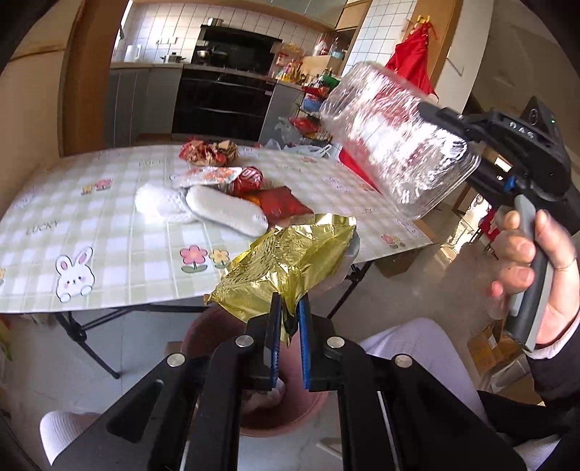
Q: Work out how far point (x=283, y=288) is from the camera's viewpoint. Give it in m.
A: 0.13 metres
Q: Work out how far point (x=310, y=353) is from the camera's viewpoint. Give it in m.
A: 0.08 metres
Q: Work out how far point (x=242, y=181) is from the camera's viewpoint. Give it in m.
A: 0.45 metres
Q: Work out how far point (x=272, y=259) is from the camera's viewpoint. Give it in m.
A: 0.15 metres
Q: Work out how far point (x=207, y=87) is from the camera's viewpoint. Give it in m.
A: 1.60 metres
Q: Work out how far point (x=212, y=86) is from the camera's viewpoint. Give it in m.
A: 1.61 metres
